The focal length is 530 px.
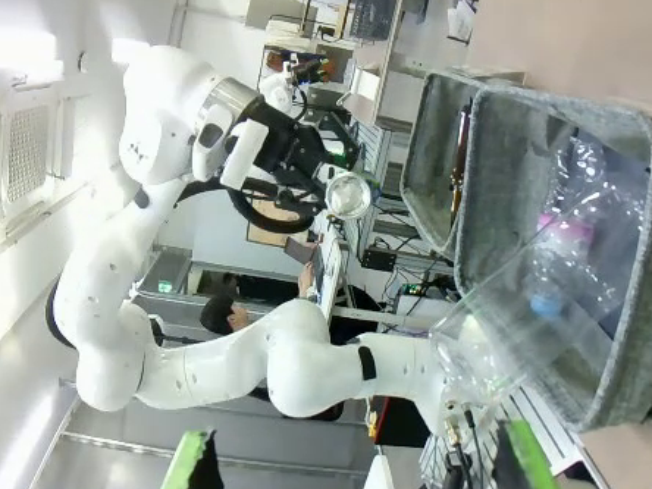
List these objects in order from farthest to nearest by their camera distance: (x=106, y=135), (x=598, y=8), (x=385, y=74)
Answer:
(x=106, y=135) > (x=385, y=74) > (x=598, y=8)

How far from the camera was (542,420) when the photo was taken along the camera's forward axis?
0.709 metres

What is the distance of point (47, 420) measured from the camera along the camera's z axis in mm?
3278

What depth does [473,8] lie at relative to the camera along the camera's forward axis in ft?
8.292

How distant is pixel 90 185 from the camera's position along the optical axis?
12.262 ft

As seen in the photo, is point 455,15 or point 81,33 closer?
point 455,15

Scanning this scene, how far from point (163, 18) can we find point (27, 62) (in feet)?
8.344

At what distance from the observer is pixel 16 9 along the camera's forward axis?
7.305ft

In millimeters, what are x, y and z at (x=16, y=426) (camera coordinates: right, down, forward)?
(-2034, 1144, 2890)

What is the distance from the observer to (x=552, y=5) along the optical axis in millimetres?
591

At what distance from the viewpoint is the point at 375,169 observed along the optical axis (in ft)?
7.351

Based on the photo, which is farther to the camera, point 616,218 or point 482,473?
point 482,473

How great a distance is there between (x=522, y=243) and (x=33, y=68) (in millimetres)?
2843

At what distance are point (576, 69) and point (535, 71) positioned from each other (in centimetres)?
10.9

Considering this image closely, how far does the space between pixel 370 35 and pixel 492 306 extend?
1.851 m

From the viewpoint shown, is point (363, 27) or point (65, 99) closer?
point (363, 27)

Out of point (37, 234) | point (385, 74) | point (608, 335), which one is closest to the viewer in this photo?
point (608, 335)

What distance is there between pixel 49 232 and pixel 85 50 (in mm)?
1248

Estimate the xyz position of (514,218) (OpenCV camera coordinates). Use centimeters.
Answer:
(20.8, -3.1, 55.9)

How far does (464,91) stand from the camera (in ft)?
2.542

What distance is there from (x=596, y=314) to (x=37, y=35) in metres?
3.042

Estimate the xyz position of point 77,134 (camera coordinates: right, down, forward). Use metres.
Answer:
(-1.722, -0.783, 3.337)

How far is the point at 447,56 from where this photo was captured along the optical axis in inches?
135.36
